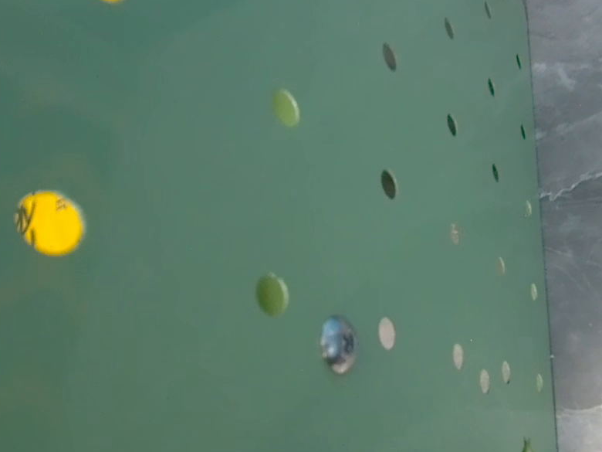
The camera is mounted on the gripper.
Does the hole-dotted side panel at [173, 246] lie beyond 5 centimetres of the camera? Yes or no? Yes
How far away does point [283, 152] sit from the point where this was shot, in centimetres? 8.7 centimetres
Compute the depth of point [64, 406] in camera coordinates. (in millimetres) 56 millimetres
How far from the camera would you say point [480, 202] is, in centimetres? 14.6 centimetres
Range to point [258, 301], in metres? 0.077 metres
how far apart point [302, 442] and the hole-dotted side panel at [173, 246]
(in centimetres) 3.3 centimetres
